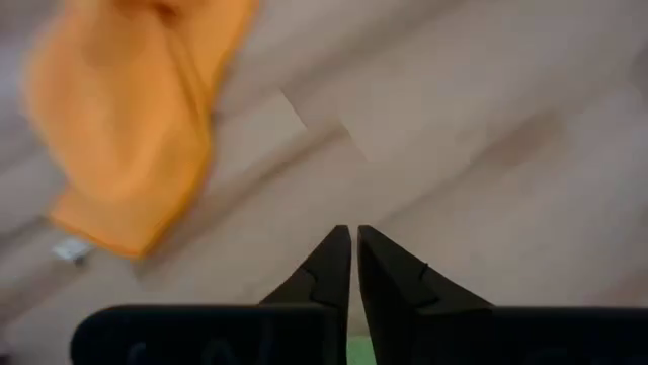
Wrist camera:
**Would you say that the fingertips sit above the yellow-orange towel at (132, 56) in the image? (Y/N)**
N

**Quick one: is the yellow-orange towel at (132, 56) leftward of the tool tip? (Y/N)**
Y

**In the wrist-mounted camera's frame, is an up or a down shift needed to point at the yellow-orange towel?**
up

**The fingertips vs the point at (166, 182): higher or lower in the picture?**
lower

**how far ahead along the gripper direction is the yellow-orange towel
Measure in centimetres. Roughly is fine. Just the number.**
17

